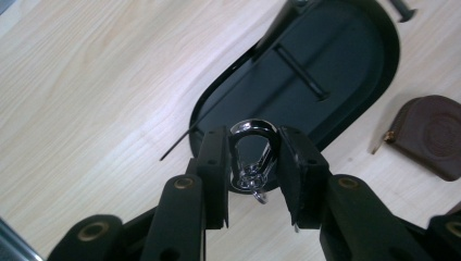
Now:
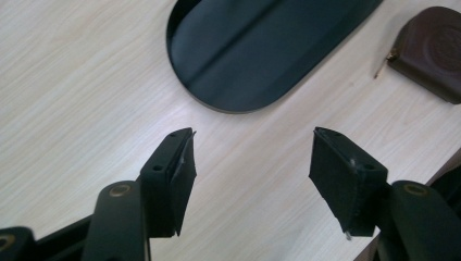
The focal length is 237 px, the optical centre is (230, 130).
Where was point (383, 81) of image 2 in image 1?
[379, 156]
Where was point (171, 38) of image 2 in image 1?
[192, 122]
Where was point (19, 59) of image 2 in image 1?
[67, 140]
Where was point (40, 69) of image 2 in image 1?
[85, 148]
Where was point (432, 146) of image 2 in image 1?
[419, 212]
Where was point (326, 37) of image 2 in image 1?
[330, 118]
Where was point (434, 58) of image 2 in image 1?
[426, 144]
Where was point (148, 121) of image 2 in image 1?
hidden
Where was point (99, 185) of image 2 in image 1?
hidden
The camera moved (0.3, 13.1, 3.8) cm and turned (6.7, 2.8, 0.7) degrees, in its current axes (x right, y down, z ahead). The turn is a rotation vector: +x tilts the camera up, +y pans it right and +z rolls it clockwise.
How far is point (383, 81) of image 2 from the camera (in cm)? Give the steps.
Same point in image 1: (379, 156)
Lens distortion: small
Without the rotation = (379, 156) rotated by (-6.7, -2.8, -0.7) degrees = (366, 182)
Disparity in y = 182 − 81 = 101 px
Pixels from centre = 182 − 130 = 52 px
Depth = (focal length × move down − pixels from centre × move ahead) / disparity = (237 × 13.1 − 52 × 3.8) / 101 = (3104.7 − 197.6) / 101 = 2907.1 / 101 = 28.8 cm
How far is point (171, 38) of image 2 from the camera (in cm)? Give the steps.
Same point in image 1: (192, 122)
Lens distortion: small
Without the rotation = (192, 122) rotated by (-6.7, -2.8, -0.7) degrees = (180, 150)
Disparity in y = 150 − 38 = 112 px
Pixels from centre = 150 − 130 = 20 px
Depth = (focal length × move down − pixels from centre × move ahead) / disparity = (237 × 13.1 − 20 × 3.8) / 112 = (3104.7 − 76) / 112 = 3028.7 / 112 = 27.0 cm
